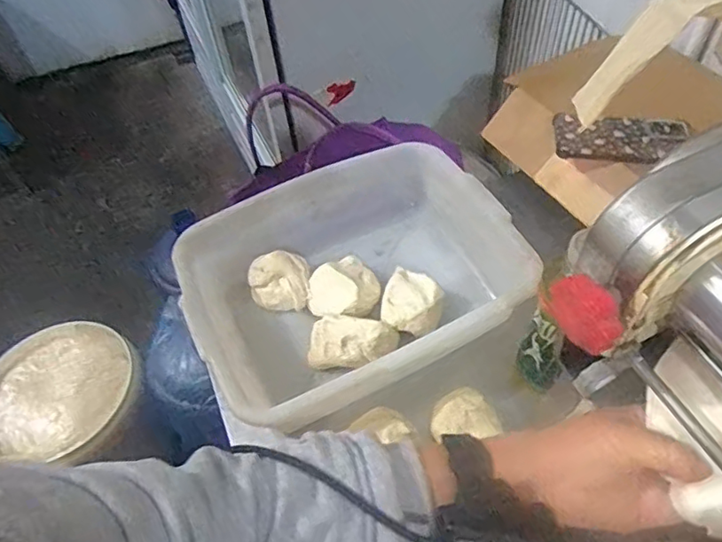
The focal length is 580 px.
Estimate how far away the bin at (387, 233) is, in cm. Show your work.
Edges: (172, 260), (541, 260)
True size ≈ 42.7 cm
Size in pixels = 541 − 172 = 369 px
Depth = focal length × true size ÷ size in pixels = 580 × 42.7 ÷ 369 = 67.1 cm
